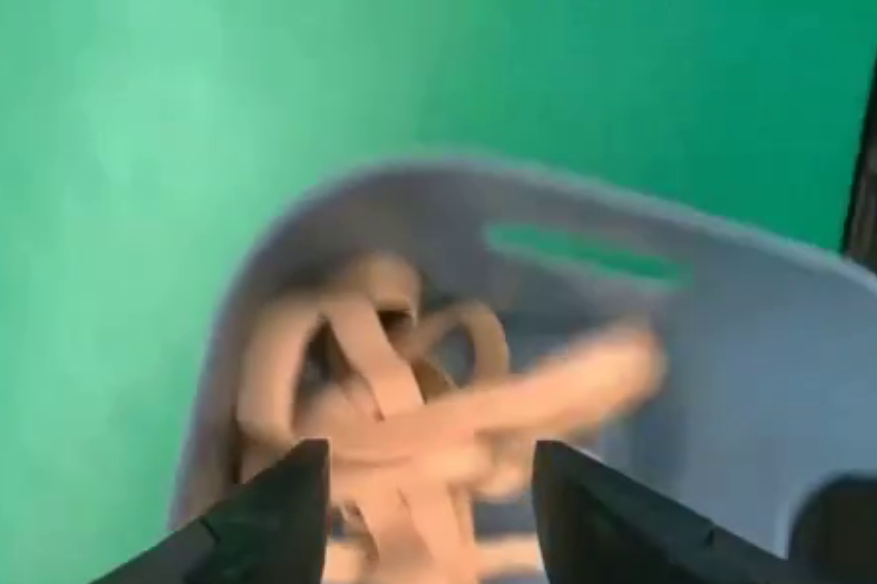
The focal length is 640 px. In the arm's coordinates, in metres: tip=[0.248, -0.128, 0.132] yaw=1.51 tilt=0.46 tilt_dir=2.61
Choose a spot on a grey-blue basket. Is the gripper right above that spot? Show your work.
Grey-blue basket: pixel (742, 370)
Where the gripper would land: (300, 428)
Gap right in the picture ≈ 0.128 m
Gap up in the picture ≈ 0.020 m
Picture right, in the arm's axes = (cos(yaw), sin(yaw)) = (cos(1.51), sin(1.51)) = (0.061, 0.998)
Picture up, in the arm's axes = (-sin(yaw), cos(yaw)) = (-0.998, 0.061)
Move = gap right × picture right + gap up × picture up = 0.128 × (0.061, 0.998) + 0.020 × (-0.998, 0.061) = (-0.012, 0.129) m
New position = tip + move = (0.248, -0.128) + (-0.012, 0.129) = (0.236, 0.001) m
Distance to move = √((-0.012)² + 0.129²) = 0.130 m
Lined up (within 0.02 m)? 0.130 ≥ 0.02, so no
